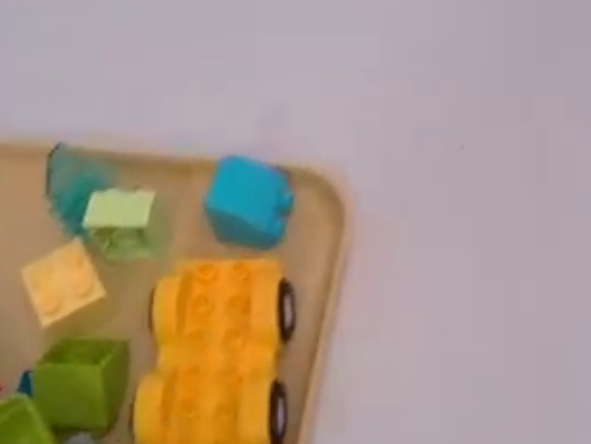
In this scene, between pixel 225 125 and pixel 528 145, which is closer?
pixel 528 145

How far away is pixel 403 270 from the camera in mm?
355

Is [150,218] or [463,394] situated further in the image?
[150,218]

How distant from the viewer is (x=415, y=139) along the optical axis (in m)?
0.396

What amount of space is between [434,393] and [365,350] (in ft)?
0.120

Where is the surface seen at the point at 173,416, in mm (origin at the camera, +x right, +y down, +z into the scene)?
(-50, 80, 307)

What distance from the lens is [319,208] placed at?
0.377 metres

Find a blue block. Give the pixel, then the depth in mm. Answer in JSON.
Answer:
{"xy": [248, 198], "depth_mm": 358}

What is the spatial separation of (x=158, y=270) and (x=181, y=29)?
172 mm

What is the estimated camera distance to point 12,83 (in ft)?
1.539

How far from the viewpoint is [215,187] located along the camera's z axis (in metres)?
0.358

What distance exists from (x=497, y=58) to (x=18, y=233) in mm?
277

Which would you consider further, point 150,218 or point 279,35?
point 279,35

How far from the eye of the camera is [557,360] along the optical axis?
1.046ft

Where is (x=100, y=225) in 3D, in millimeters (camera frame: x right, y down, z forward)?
(-91, 2, 357)

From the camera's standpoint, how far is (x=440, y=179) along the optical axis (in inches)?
14.95

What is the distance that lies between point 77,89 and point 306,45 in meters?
0.138

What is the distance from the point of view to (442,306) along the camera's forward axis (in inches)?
13.46
